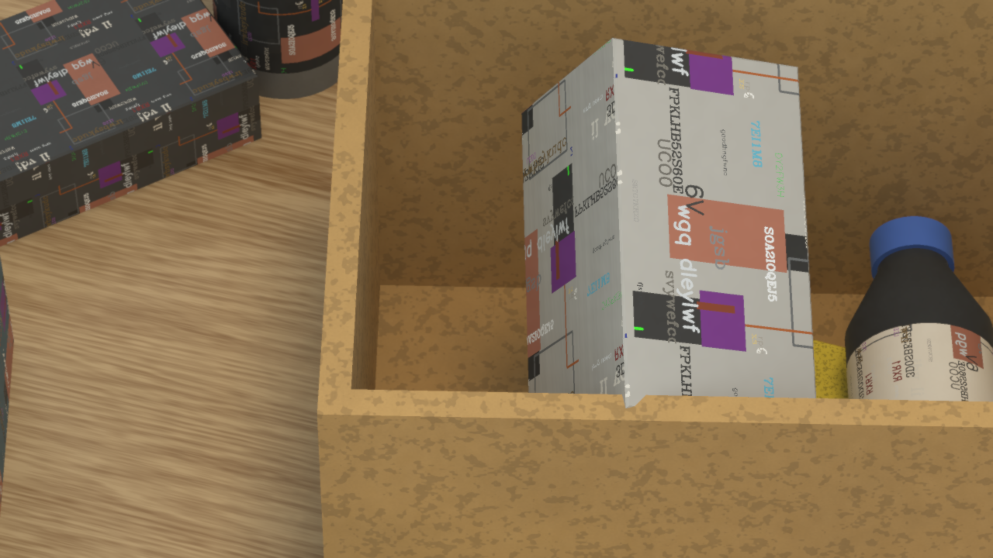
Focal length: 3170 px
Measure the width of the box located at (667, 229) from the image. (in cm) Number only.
9.5
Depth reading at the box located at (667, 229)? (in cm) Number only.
98.7
